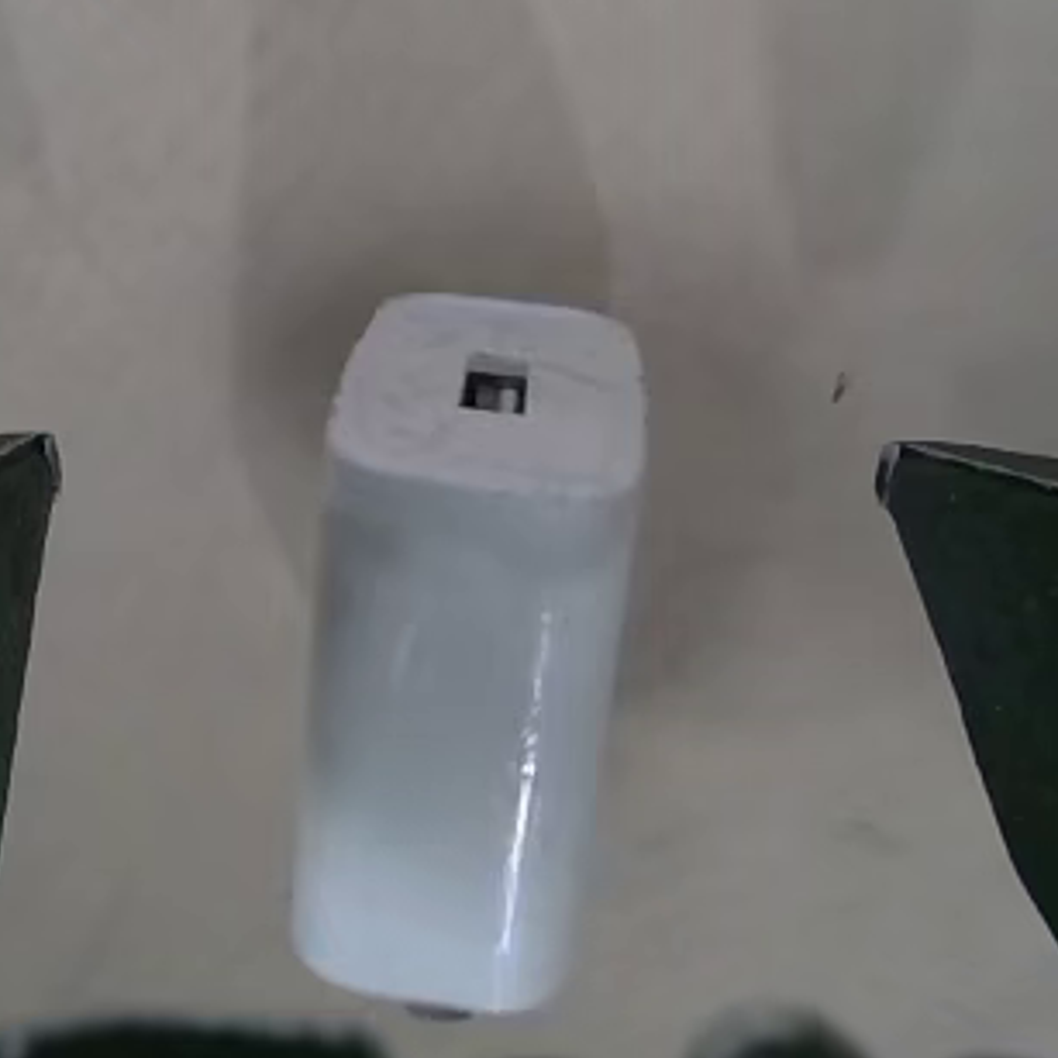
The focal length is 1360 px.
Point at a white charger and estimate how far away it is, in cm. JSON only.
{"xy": [466, 649], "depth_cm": 9.0}
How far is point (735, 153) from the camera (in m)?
0.114
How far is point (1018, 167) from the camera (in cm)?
10.9
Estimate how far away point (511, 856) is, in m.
0.092
